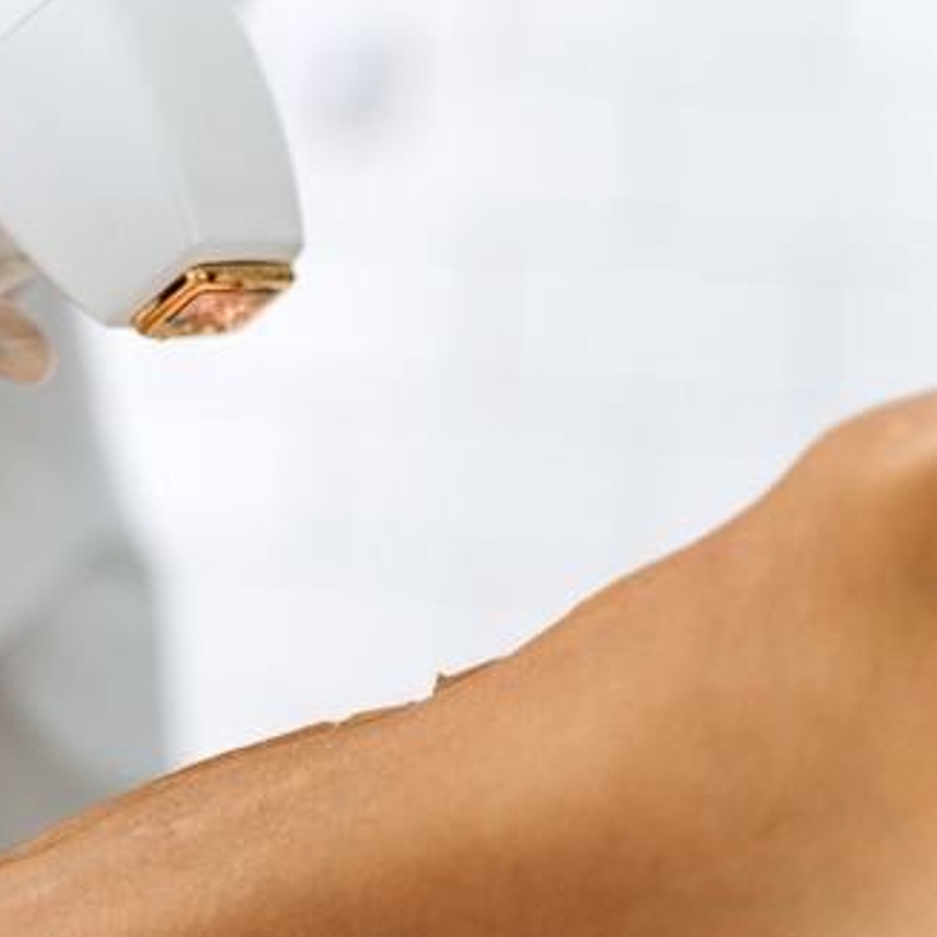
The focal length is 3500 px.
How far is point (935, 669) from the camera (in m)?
0.655
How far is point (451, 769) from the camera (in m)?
0.697
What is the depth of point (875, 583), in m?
0.651
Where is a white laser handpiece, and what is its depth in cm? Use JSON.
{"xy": [73, 78], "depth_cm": 79.0}
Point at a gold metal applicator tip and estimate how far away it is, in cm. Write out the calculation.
Position in the image: (213, 299)
Edges: (136, 325), (293, 273)
Span in pixels = sqrt((293 - 136)^2 + (325 - 273)^2) = 165 px
Real span ≈ 3.8 cm
Depth = focal length * real span / span in pixels = 3500 * 3.8 / 165 = 80.6 cm
